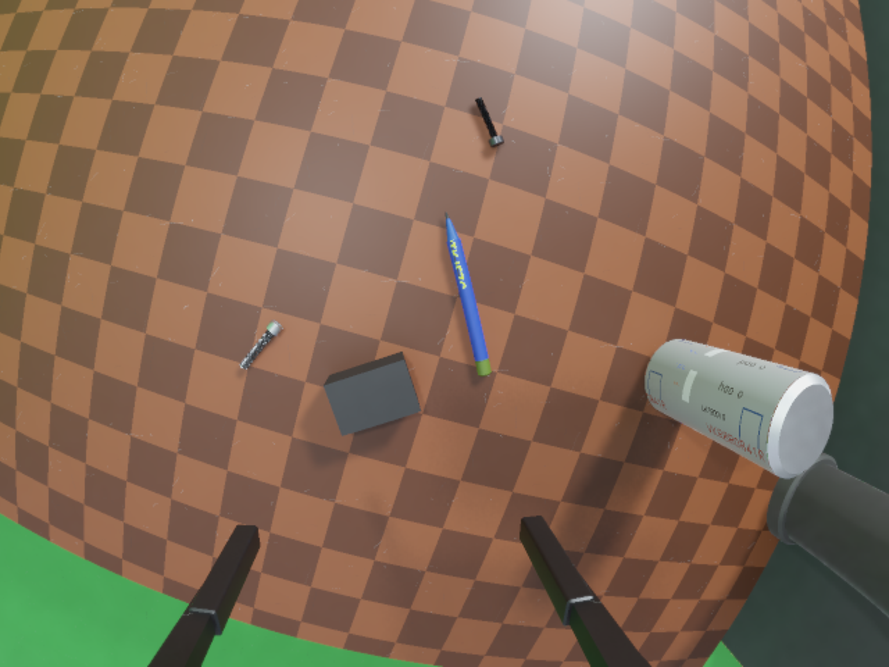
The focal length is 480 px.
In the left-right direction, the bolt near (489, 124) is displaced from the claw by 6.4 cm right.
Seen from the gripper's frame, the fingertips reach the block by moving 0.8 cm left, 0.5 cm up and 14.6 cm forward.
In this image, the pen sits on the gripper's right.
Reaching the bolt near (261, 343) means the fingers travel 7.6 cm left, 3.0 cm up and 16.8 cm forward.
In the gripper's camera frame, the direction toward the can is up.
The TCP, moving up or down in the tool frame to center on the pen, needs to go 5.8 cm up.
